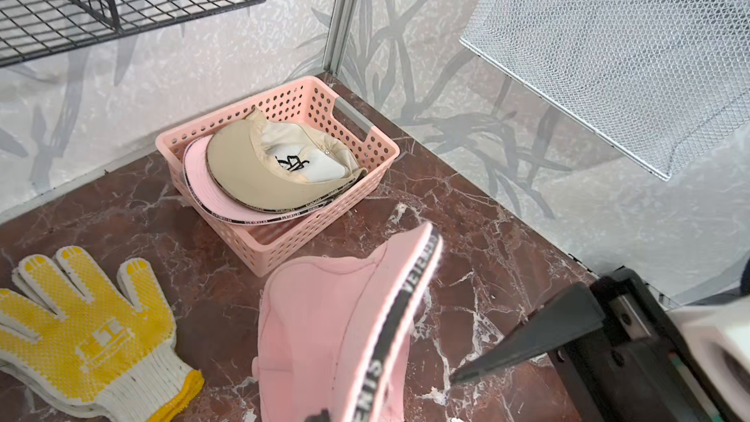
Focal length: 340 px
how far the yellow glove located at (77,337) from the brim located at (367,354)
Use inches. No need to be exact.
about 16 inches
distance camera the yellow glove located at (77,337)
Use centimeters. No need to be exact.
about 35 centimeters
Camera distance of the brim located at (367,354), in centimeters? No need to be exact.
about 8 centimeters
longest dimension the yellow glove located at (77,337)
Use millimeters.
about 230 millimeters
